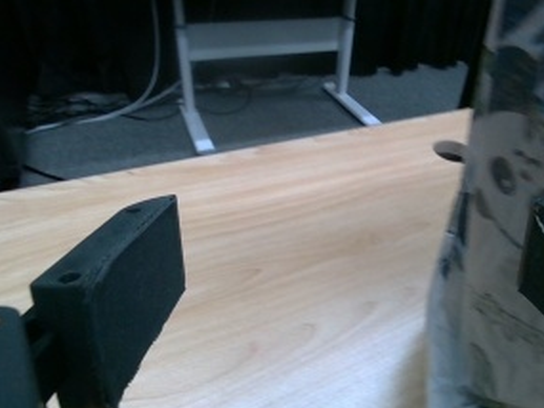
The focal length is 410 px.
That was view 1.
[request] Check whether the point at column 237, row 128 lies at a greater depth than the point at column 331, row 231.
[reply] Yes.
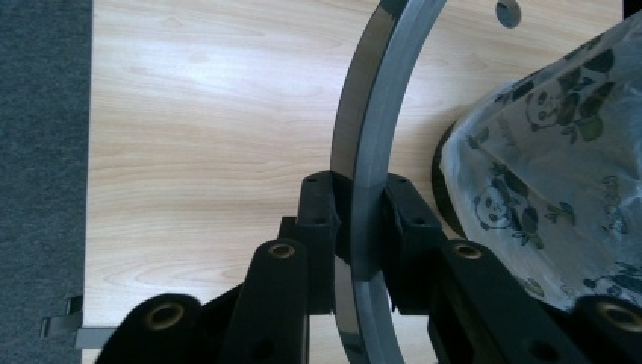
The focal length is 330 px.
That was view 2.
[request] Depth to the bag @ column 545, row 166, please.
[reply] 27 cm.
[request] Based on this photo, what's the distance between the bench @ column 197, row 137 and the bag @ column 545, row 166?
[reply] 34 cm.
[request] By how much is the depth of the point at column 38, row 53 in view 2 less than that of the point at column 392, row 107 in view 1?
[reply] 106 cm.
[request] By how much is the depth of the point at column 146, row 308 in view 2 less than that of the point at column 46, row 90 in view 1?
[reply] 181 cm.
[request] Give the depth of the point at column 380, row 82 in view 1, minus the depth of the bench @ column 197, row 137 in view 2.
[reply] 180 cm.
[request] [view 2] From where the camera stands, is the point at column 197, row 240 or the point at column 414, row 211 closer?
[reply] The point at column 414, row 211.
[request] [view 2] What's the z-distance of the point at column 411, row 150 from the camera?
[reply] 45 cm.
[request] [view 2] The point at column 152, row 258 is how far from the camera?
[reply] 35 cm.
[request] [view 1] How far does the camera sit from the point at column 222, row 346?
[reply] 28 cm.
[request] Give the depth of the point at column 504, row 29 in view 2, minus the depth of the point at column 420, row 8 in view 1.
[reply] -158 cm.
